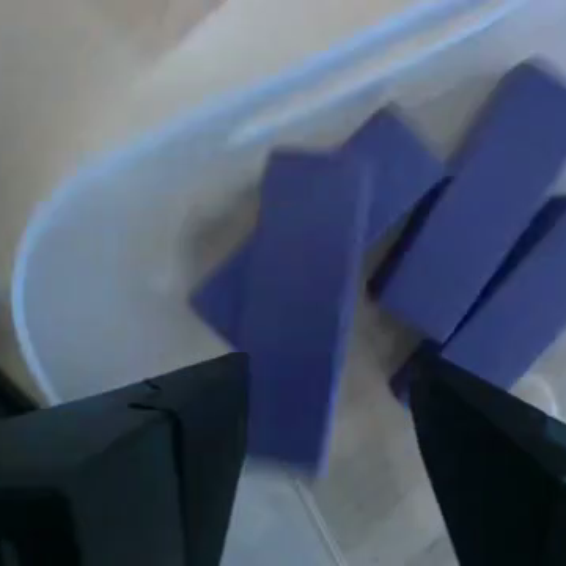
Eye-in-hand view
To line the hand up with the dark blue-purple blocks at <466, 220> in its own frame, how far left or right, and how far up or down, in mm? The in-plane displacement from the gripper axis to the dark blue-purple blocks at <466, 220> amounts to 37 mm right and 27 mm up.
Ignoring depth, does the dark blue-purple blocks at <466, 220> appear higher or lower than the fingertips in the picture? The dark blue-purple blocks at <466, 220> is higher in the picture.
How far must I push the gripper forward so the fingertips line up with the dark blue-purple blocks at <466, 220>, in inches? 1.3 in or so.
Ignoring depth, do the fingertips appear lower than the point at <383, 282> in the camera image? Yes.
